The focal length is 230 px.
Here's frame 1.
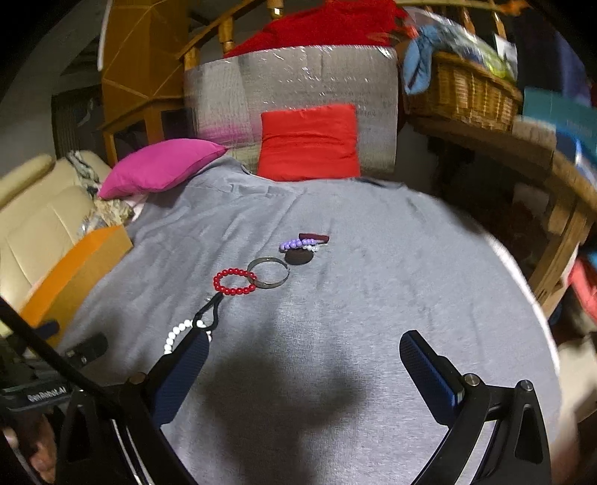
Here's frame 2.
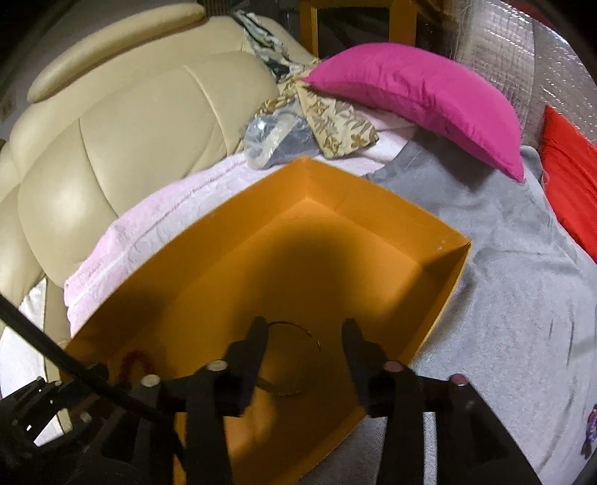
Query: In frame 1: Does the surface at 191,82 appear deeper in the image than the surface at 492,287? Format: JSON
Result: {"estimate": true}
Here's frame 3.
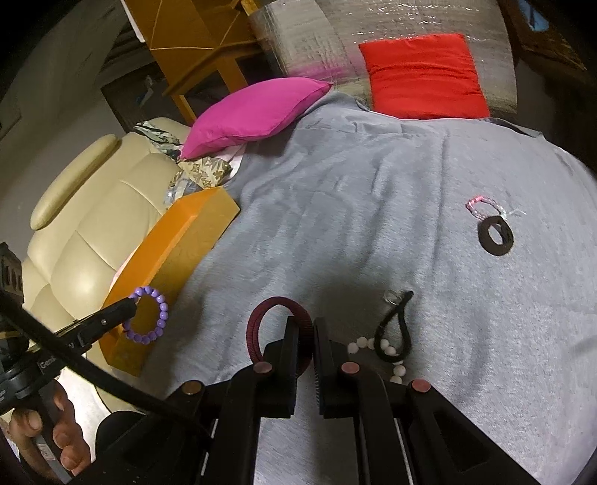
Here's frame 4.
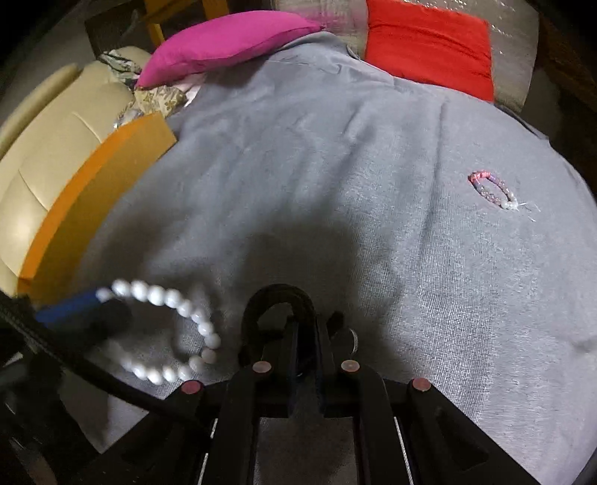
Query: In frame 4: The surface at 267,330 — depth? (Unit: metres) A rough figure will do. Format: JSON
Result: {"estimate_m": 0.12}
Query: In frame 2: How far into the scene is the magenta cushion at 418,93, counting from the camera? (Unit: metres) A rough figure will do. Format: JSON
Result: {"estimate_m": 0.22}
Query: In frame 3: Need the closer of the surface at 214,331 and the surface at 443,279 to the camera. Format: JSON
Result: {"estimate": "surface at 443,279"}
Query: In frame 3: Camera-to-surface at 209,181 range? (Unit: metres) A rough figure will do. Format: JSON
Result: {"estimate_m": 0.62}
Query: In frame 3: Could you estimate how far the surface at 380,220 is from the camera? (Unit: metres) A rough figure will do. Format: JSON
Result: {"estimate_m": 0.27}
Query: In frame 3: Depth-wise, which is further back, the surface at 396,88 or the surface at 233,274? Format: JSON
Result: {"estimate": "surface at 396,88"}
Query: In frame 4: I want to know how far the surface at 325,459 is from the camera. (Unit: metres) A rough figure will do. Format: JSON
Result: {"estimate_m": 0.09}
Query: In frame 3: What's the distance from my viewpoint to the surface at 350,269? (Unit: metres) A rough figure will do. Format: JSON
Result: {"estimate_m": 0.24}
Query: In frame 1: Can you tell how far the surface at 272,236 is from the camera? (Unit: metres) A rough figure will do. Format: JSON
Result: {"estimate_m": 0.43}
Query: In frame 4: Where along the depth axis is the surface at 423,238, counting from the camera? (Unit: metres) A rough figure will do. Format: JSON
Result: {"estimate_m": 0.14}
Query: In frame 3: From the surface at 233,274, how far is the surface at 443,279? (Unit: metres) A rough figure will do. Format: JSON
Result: {"estimate_m": 0.26}
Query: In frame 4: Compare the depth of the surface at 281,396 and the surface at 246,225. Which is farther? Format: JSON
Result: {"estimate": "surface at 246,225"}
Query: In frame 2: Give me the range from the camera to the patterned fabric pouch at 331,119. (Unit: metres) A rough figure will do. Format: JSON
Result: {"estimate_m": 0.36}
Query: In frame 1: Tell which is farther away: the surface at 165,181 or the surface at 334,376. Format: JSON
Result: {"estimate": "surface at 165,181"}
